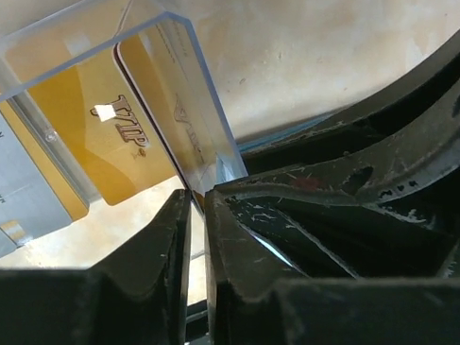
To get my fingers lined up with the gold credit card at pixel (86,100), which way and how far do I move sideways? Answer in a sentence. Centering the tool tip on the gold credit card at pixel (86,100) calls for a sideways translation of 4.4 cm left.
